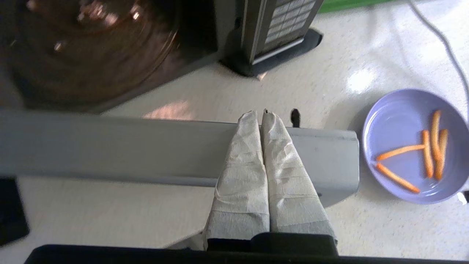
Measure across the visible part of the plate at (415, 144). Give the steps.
Real size ≈ 19.6 cm
Endpoints: (415, 90), (415, 202)
Apparent size = 202 − 90 = 112 px
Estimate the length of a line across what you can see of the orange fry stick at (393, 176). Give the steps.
Real size ≈ 8.6 cm
Endpoints: (376, 165), (418, 193)
Apparent size = √((418 − 376)² + (193 − 165)²) = 50 px
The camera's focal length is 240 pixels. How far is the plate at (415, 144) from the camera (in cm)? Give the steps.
Depth = focal length × real size ÷ apparent size = 240 × 19.6 ÷ 112 = 42.0 cm
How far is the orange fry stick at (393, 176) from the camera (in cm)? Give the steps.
Depth = focal length × real size ÷ apparent size = 240 × 8.6 ÷ 50 = 41.3 cm
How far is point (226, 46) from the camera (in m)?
0.386
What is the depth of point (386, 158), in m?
0.407
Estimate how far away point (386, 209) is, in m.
0.400
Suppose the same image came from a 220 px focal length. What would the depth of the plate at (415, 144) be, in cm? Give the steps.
Depth = focal length × real size ÷ apparent size = 220 × 19.6 ÷ 112 = 38.5 cm
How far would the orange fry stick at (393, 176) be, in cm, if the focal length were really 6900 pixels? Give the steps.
Depth = focal length × real size ÷ apparent size = 6900 × 8.6 ÷ 50 = 1186.8 cm
